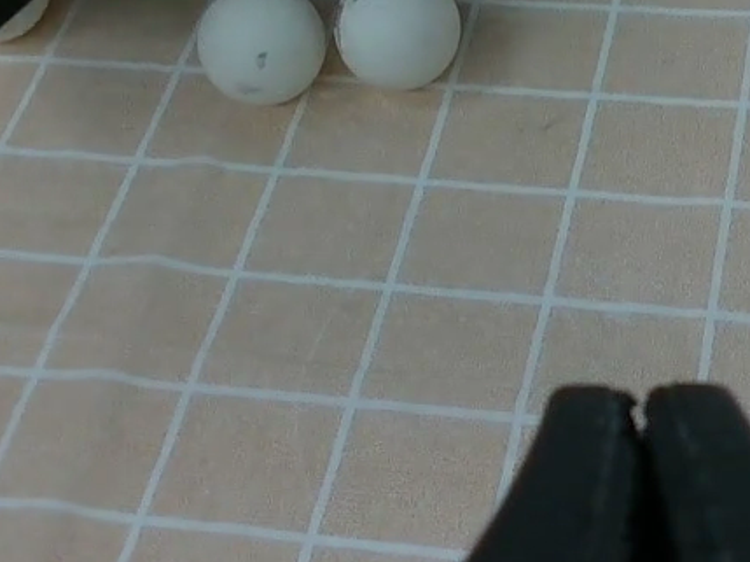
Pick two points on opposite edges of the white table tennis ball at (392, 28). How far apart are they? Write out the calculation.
Physical size ~ 3.9 cm
Edges: (336, 28), (460, 28)
Apparent size = 460 - 336 = 124 px
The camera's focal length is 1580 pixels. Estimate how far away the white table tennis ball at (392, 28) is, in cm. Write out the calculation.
Distance = focal length * physical size / apparent size = 1580 * 3.9 / 124 = 49.7 cm
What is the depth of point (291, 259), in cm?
47.9
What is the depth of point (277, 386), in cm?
44.9
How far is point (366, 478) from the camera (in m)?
0.425
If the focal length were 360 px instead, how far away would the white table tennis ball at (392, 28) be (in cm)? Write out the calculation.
Distance = focal length * physical size / apparent size = 360 * 3.9 / 124 = 11.3 cm
